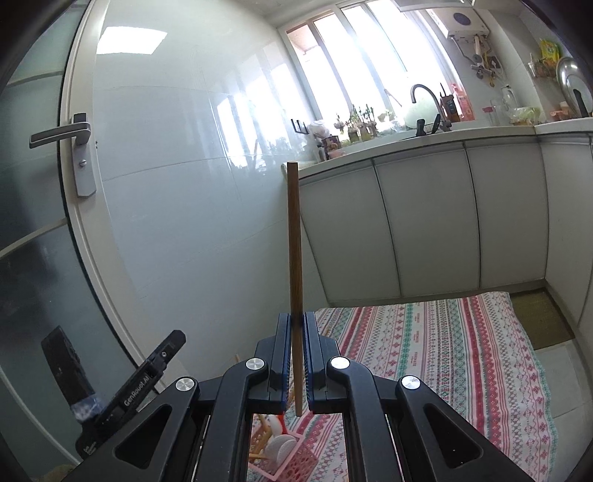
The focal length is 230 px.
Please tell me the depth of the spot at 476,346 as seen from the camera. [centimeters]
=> 35.0 centimeters
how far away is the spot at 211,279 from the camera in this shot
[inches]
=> 25.1 inches
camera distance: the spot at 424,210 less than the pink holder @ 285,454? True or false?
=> false
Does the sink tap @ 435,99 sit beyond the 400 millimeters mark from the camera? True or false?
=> true
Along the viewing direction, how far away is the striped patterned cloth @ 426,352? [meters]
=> 0.412 meters
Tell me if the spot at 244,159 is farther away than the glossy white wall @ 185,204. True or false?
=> true
